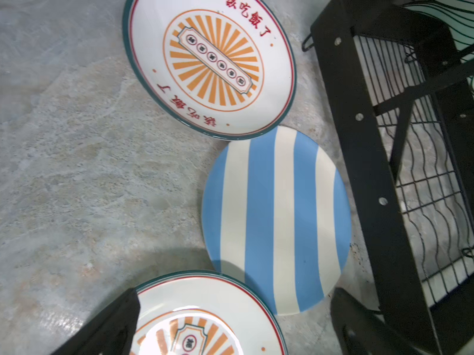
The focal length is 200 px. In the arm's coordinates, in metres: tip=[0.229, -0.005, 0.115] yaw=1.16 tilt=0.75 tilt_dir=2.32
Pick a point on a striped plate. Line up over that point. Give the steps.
Striped plate: pixel (277, 219)
Going straight down, the gripper lands at: (193, 261)
Error right in the image ~ 0.096 m
Error up in the image ~ 0.038 m
Image right, in the arm's axes = (cos(yaw), sin(yaw)) = (cos(1.16), sin(1.16)) = (0.399, 0.917)
Image up, in the arm's axes = (-sin(yaw), cos(yaw)) = (-0.917, 0.399)
Move = error right * image right + error up * image up = 0.096 * (0.399, 0.917) + 0.038 * (-0.917, 0.399) = (0.003, 0.103) m
New position = tip + move = (0.229, -0.005) + (0.003, 0.103) = (0.232, 0.098) m
Length of the move = sqrt(0.003**2 + 0.103**2) = 0.103 m
Lined up already (within 0.02 m)? 0.103 >= 0.02, so no
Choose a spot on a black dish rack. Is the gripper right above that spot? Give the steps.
Black dish rack: pixel (441, 234)
Going straight down, the gripper lands at: (193, 261)
Error right in the image ~ 0.395 m
Error up in the image ~ 0.017 m
Image right, in the arm's axes = (cos(yaw), sin(yaw)) = (cos(1.16), sin(1.16)) = (0.399, 0.917)
Image up, in the arm's axes = (-sin(yaw), cos(yaw)) = (-0.917, 0.399)
Move = error right * image right + error up * image up = 0.395 * (0.399, 0.917) + 0.017 * (-0.917, 0.399) = (0.142, 0.369) m
New position = tip + move = (0.229, -0.005) + (0.142, 0.369) = (0.371, 0.364) m
Length of the move = sqrt(0.142**2 + 0.369**2) = 0.395 m
Lined up (within 0.02 m)? 0.395 >= 0.02, so no
